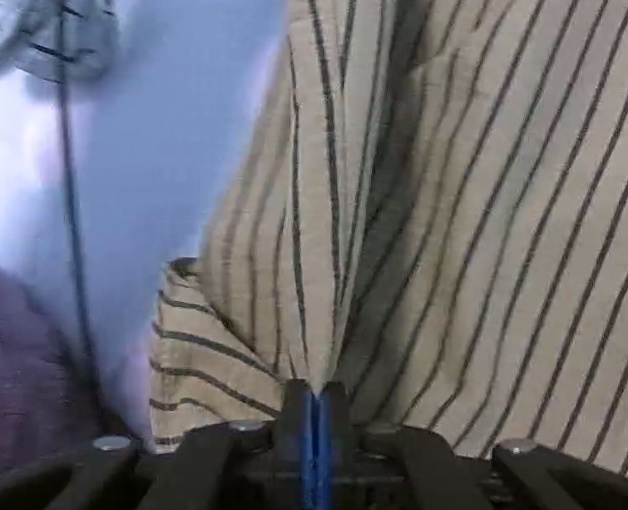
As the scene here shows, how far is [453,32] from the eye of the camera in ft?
0.724

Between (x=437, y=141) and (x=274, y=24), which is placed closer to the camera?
(x=437, y=141)

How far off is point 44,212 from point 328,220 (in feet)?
0.774

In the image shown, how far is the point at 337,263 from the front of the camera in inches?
6.12

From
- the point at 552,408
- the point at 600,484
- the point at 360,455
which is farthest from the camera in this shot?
the point at 552,408

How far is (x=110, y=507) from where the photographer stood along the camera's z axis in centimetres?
7.3

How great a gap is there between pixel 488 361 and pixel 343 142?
8.0 cm

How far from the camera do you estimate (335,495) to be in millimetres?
90

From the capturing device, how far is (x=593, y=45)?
0.622 feet

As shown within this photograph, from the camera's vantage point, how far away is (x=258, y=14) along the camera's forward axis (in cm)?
28.8

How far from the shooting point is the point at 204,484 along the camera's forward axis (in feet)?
0.249

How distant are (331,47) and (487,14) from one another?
0.259ft

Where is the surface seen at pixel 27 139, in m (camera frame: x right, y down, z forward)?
(-0.182, -0.073, 0.363)

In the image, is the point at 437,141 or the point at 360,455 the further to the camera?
the point at 437,141

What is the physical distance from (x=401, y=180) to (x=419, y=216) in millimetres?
16

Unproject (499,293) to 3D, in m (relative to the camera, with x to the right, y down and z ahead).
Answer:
(0.057, 0.012, 0.186)

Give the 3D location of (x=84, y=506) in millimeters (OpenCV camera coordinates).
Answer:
(-28, 30, 67)

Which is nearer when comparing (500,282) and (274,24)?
(500,282)

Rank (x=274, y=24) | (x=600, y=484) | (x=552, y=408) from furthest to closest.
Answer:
1. (x=274, y=24)
2. (x=552, y=408)
3. (x=600, y=484)

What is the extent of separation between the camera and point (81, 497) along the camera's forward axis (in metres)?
0.069

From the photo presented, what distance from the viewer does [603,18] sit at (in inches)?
7.49

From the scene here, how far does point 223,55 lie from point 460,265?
167 millimetres

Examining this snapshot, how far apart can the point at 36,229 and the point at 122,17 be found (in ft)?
0.445
